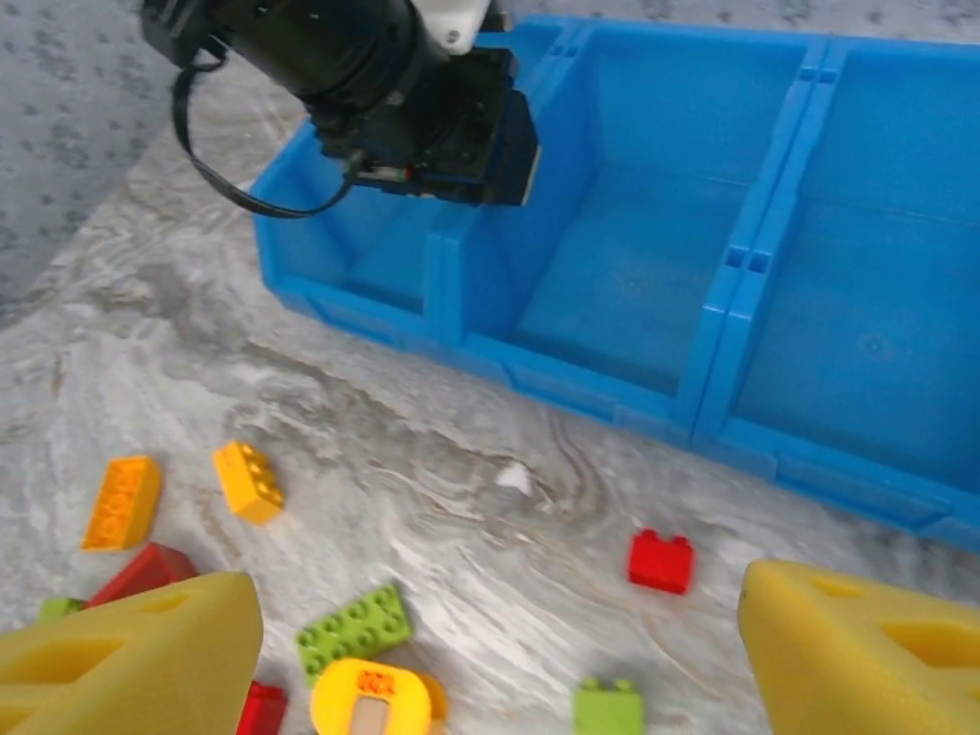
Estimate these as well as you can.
Query: After an up-down flip of the picture, where would the lime green brick at [372, 623] sit relative to the red lego brick at [662, 565]: left or right?
A. right B. left
Result: B
Query: If a reach ended at the lime green brick at [372, 623] instead of the red lego brick at [662, 565], which way must the arm go to fix it, right or left?
A. left B. right
Result: B
Query: Laying a cloth over one half of the frame, left or right, which half leaves the part of the blue bin at [729, 274] uncovered?
A. right B. left
Result: B
